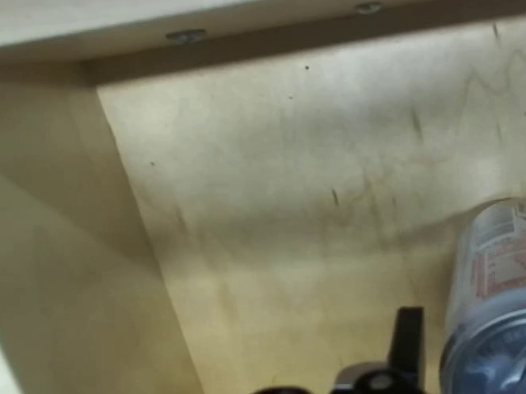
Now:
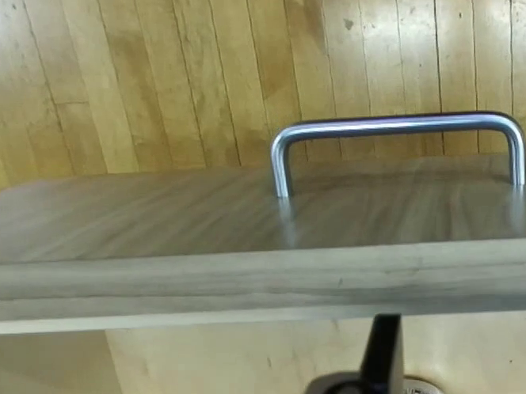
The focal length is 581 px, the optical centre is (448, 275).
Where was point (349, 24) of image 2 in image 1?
out of view
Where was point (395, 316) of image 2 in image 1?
on the gripper
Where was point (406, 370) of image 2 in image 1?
[514, 192]
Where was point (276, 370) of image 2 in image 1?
[343, 207]
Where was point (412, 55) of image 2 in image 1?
out of view
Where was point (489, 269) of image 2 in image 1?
out of view
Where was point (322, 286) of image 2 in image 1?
out of view
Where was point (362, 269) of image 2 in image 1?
out of view
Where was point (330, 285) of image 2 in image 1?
out of view
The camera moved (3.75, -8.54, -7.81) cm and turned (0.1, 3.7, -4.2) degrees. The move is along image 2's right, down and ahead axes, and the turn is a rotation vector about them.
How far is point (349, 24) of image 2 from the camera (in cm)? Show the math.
Match in image 1: out of view, so can't triangulate
Estimated depth ≈ 94.4 cm
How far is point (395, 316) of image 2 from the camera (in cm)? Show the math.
Match in image 1: it moves with the camera, so can't triangulate
Estimated depth ≈ 15.3 cm
